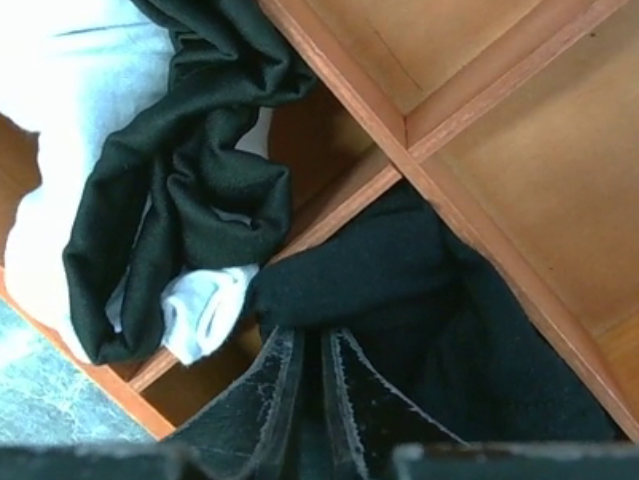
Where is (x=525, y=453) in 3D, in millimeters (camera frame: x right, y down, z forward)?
(13, 13, 38)

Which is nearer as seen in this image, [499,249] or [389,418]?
[389,418]

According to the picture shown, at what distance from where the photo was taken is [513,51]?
0.123 m

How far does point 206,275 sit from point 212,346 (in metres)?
0.015

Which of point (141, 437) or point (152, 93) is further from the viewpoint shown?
point (152, 93)

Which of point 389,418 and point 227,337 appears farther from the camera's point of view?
point 227,337

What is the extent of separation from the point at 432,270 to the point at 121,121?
2.71 inches

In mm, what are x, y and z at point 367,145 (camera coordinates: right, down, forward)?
(13, -25, 164)

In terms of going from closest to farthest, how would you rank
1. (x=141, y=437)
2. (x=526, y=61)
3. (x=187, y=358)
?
(x=141, y=437)
(x=526, y=61)
(x=187, y=358)

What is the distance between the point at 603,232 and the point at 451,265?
6.4 centimetres

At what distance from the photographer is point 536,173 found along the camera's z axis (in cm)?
16.1

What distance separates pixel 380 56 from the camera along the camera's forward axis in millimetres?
155

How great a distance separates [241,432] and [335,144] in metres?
0.096

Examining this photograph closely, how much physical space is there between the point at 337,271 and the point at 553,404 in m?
0.053

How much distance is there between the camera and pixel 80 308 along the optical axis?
0.118 metres

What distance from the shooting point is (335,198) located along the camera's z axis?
0.136m

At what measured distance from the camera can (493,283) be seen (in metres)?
0.123

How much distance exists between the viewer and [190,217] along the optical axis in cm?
12.4

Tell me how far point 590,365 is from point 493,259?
1.34 inches

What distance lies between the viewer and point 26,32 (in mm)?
117

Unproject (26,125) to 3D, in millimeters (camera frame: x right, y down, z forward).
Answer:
(-60, -23, 127)

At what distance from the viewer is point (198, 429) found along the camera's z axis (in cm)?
8.4

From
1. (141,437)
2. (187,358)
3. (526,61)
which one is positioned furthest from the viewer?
(187,358)
